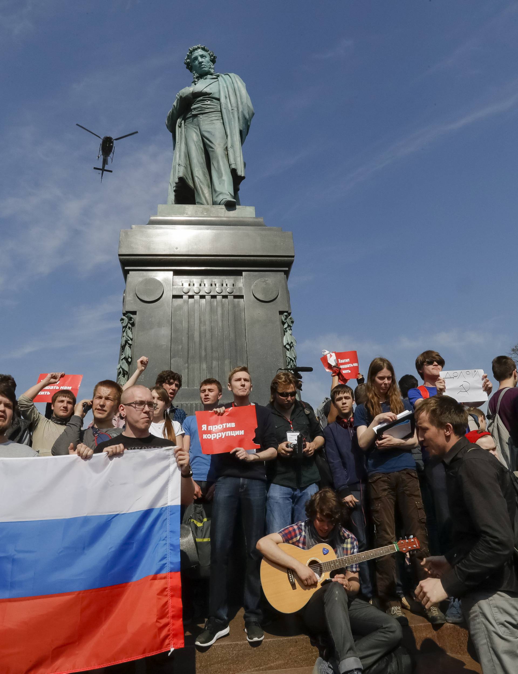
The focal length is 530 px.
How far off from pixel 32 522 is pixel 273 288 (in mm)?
5400

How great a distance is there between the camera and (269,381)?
25.0 feet

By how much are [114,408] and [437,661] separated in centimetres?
330

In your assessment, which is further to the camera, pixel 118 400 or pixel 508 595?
pixel 118 400

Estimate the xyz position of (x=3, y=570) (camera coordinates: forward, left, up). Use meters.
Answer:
(3.42, 1.66, -1.51)

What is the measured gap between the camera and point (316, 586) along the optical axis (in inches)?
158

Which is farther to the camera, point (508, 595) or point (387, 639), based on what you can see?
point (387, 639)

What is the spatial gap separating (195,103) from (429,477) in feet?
27.9

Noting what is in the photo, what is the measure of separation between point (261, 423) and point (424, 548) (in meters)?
1.75

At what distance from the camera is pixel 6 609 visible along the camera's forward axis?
331 centimetres

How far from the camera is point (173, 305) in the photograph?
812 centimetres

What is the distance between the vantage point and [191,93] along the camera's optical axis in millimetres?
10312

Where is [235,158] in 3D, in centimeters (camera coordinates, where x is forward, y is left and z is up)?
(988, 45, 333)

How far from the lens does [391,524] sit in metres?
4.67

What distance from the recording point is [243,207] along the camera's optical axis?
9430mm

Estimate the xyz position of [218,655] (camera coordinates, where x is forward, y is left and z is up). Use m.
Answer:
(3.90, 0.30, -2.34)

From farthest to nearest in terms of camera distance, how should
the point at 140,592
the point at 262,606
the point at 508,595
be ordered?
the point at 262,606, the point at 140,592, the point at 508,595

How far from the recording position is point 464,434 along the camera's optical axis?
10.9ft

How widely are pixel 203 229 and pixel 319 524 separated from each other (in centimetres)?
554

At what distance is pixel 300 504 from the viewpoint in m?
4.87

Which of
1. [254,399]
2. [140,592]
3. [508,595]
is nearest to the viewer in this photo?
[508,595]

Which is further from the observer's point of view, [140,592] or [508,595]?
[140,592]

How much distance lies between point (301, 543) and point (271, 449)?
843mm
